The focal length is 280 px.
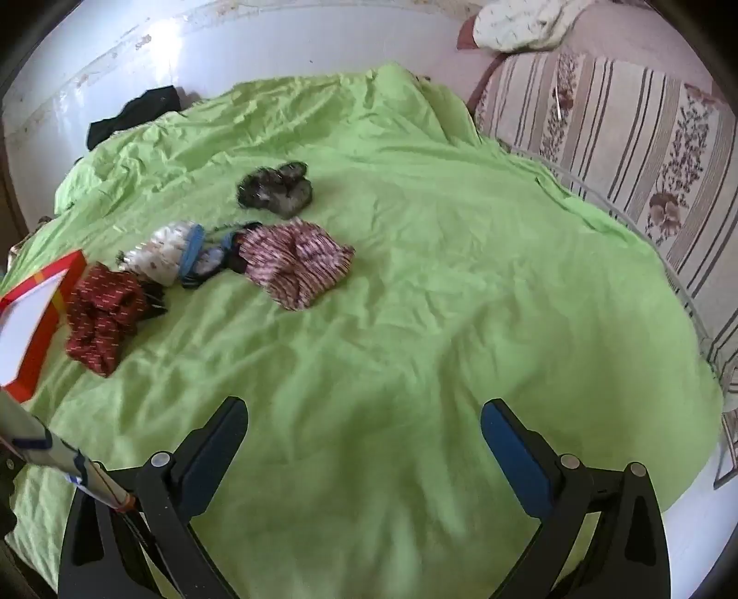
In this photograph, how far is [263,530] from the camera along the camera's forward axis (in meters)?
0.095

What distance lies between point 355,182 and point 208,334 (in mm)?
300

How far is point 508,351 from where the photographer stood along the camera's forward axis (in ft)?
0.517

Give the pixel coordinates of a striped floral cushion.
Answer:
(623, 152)

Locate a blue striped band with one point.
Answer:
(194, 251)

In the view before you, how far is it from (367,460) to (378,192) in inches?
12.60

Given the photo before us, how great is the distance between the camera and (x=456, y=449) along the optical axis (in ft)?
0.395

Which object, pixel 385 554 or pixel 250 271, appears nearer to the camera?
pixel 385 554

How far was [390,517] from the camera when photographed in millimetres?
101

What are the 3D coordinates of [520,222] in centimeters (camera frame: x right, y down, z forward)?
(18.5, -11.4, 28.7)

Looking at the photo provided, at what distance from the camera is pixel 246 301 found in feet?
0.689

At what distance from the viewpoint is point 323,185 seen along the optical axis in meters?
0.378

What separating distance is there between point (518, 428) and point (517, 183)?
0.430 metres

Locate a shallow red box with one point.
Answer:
[42, 341]

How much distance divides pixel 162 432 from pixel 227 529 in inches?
2.72

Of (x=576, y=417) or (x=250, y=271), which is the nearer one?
(x=576, y=417)

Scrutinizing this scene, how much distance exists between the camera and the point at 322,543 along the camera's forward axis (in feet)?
0.304

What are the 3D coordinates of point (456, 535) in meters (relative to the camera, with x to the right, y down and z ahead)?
(0.041, 0.096, 0.093)

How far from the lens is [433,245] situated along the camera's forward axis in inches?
9.97

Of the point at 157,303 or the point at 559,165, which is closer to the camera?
the point at 157,303
